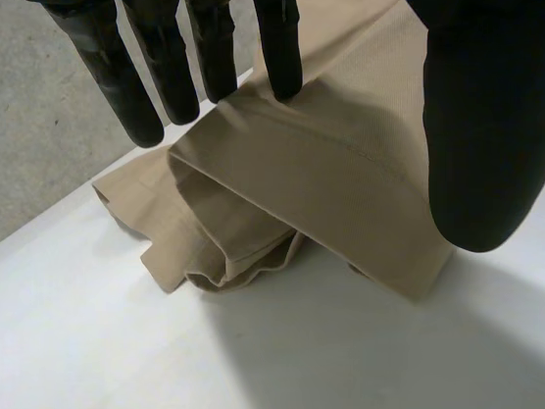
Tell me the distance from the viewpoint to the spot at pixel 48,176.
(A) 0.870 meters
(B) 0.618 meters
B
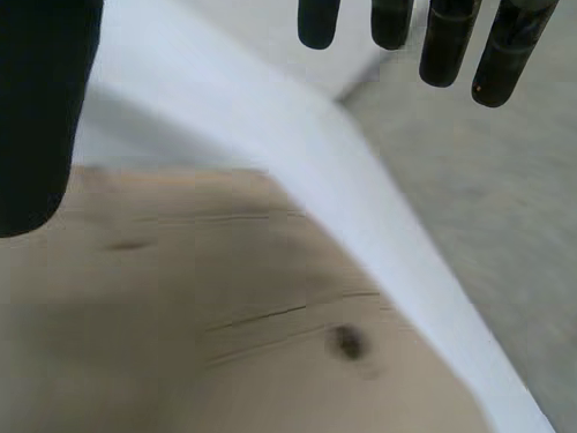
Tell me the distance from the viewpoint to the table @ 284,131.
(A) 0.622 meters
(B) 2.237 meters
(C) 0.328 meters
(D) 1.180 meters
A
